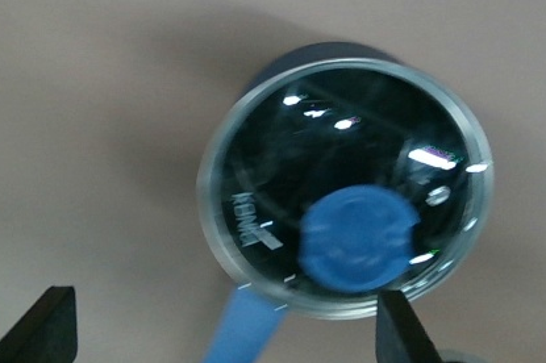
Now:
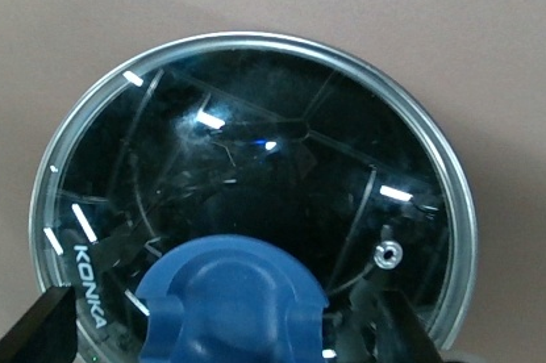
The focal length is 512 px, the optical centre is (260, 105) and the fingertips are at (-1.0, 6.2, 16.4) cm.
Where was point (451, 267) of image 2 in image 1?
[470, 205]
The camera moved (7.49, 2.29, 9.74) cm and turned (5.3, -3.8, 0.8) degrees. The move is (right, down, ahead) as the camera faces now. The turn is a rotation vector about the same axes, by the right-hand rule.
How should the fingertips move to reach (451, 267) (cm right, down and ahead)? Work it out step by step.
Match in image 1: (470, 205)
Lens distortion: small
Without the rotation = (470, 205) rotated by (-5.3, 3.8, -0.8) degrees = (518, 256)
Parallax in x = 518 − 451 = 67 px
Pixels from centre = 518 − 260 = 258 px
Depth = (focal length × move right − pixels from centre × move ahead) / parallax = (512 × 7.49 − 258 × 9.74) / 67 = (3834.88 − 2512.92) / 67 = 1321.96 / 67 = 19.7 cm
Right of the camera = (x − centre x) × depth / focal length = (451 − 260) × 19.7 / 512 = 7.3 cm
Down from the camera = (y − centre y) × depth / focal length = (267 − 105) × 19.7 / 512 = 6.2 cm
Offset = (right, down, depth) − fingertips = (7.3, 6.2, 19.7) − (-1.0, 6.2, 16.4) = (8.3, 0.0, 3.3) cm
Between the fingers? no
